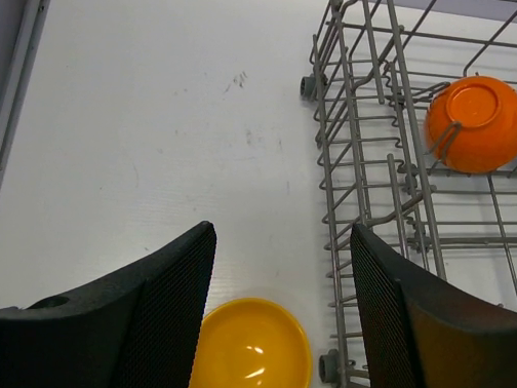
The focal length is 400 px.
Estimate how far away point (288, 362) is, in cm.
38.1
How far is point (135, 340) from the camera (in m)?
0.080
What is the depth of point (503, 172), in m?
0.515
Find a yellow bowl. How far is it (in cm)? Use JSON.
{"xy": [251, 373], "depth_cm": 37.7}
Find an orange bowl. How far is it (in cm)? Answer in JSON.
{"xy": [488, 114], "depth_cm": 42.2}
